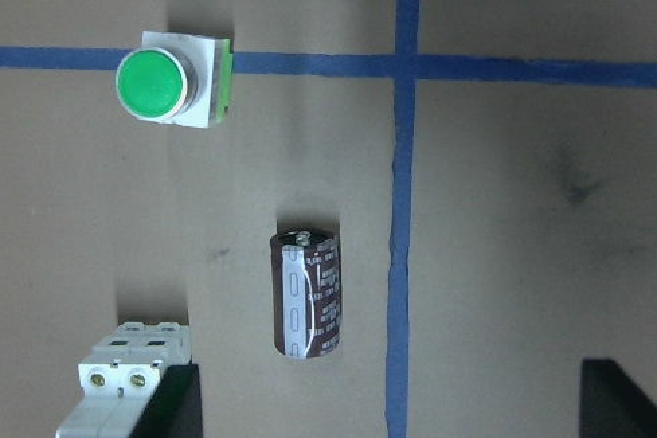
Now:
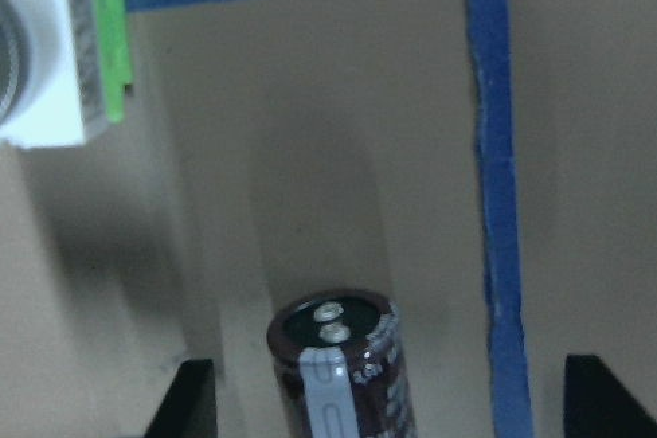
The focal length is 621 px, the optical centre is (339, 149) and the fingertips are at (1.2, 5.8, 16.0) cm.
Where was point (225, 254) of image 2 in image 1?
[258, 200]
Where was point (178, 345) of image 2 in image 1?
[225, 245]
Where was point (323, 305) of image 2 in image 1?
[301, 232]
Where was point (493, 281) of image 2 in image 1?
[394, 241]
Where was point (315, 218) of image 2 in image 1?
[306, 189]
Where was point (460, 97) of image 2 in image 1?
[387, 138]
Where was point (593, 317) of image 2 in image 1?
[447, 271]
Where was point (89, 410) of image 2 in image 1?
[172, 272]
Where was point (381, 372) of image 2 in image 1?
[321, 262]
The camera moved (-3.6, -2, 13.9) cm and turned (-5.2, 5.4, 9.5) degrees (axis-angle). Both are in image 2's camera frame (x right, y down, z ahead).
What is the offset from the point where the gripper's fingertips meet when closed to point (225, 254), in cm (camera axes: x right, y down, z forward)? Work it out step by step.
In image 1: (258, 200)
Lens distortion: small
Without the rotation = (258, 200) rotated by (5.2, -5.4, -9.5) degrees = (203, 162)
Parallax in y = 162 − 254 = -92 px
Pixels from centre = 162 − 149 = 13 px
Depth = (focal length × move down − pixels from centre × move ahead) / parallax = (621 × (-2) − 13 × 13.9) / (-92) = (-1242 − 180.7) / (-92) = -1422.7 / (-92) = 15.5 cm
Right of the camera = (x − centre x) × depth / focal length = (225 − 339) × 15.5 / 621 = -2.8 cm
Down from the camera = (y − centre y) × depth / focal length = (254 − 149) × 15.5 / 621 = 2.6 cm
Offset = (right, down, depth) − fingertips = (-2.8, 2.6, 15.5) − (1.2, 5.8, 16.0) = (-4.0, -3.2, -0.5) cm
Between the fingers? no
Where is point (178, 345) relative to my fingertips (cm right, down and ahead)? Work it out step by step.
In image 1: (225, 245)
Lens distortion: small
Without the rotation = (225, 245) rotated by (5.2, -5.4, -9.5) degrees = (178, 212)
Parallax in y = 212 − 345 = -133 px
Pixels from centre = 212 − 149 = 63 px
Depth = (focal length × move down − pixels from centre × move ahead) / parallax = (621 × (-2) − 63 × 13.9) / (-133) = (-1242 − 875.7) / (-133) = -2117.7 / (-133) = 15.9 cm
Right of the camera = (x − centre x) × depth / focal length = (178 − 339) × 15.9 / 621 = -4.1 cm
Down from the camera = (y − centre y) × depth / focal length = (345 − 149) × 15.9 / 621 = 5.0 cm
Offset = (right, down, depth) − fingertips = (-4.1, 5.0, 15.9) − (1.2, 5.8, 16.0) = (-5.3, -0.8, -0.1) cm
Between the fingers? no
